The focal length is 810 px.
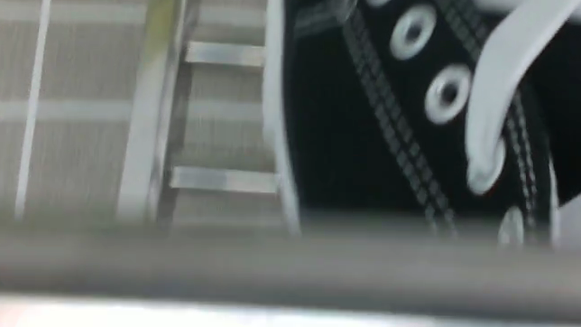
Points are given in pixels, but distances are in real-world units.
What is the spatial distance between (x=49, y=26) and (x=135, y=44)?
3.0 centimetres

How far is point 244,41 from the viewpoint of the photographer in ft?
0.96

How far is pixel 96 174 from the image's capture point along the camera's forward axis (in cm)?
27.2

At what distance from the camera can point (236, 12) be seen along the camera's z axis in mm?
296

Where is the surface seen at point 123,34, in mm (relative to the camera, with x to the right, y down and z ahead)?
(-59, -45, 292)

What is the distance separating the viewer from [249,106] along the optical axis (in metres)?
0.28

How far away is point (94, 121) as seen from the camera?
27.9 centimetres

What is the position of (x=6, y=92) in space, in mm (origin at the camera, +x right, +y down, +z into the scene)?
(-94, -24, 281)

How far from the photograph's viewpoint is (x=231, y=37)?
292mm

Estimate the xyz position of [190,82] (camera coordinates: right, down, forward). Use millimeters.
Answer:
(-34, -28, 285)

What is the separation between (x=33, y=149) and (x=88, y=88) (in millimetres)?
27

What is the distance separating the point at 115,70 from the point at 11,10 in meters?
0.04

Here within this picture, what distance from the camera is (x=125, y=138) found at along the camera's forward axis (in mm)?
276

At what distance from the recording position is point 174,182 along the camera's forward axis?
0.27 m

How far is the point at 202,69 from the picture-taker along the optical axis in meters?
0.29
